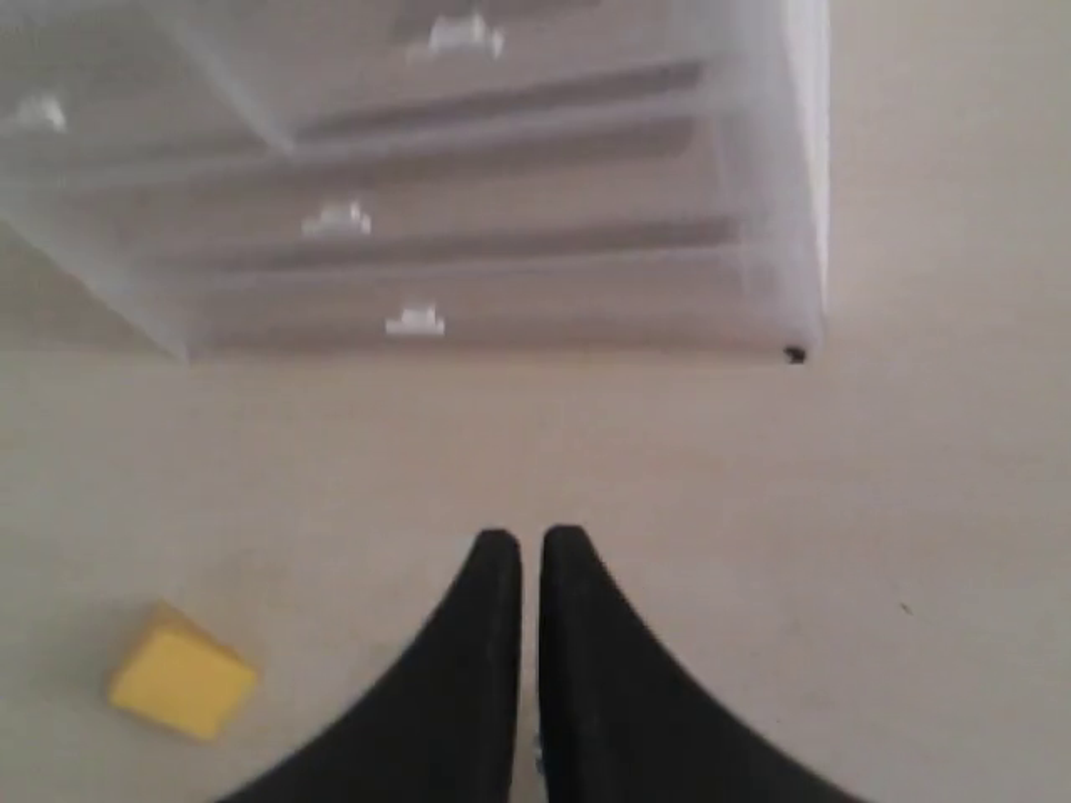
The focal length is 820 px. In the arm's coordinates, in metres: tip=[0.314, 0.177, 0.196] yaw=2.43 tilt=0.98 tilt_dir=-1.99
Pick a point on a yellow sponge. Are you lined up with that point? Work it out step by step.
Yellow sponge: pixel (179, 678)
Spot straight below the gripper: (751, 762)
Error right in the picture ≈ -0.212 m
Error up in the picture ≈ 0.033 m
Picture right, in the arm's axes = (cos(yaw), sin(yaw)) = (cos(2.43), sin(2.43)) = (-0.757, 0.653)
Picture up, in the arm's axes = (-sin(yaw), cos(yaw)) = (-0.653, -0.757)
Move = error right × picture right + error up × picture up = -0.212 × (-0.757, 0.653) + 0.033 × (-0.653, -0.757) = (0.139, -0.163) m
Goal = tip + move = (0.314, 0.177) + (0.139, -0.163) = (0.453, 0.014) m
Length of the move = √(0.139² + (-0.163)²) = 0.214 m
Lined up (within 0.02 m)? 0.214 ≥ 0.02, so no
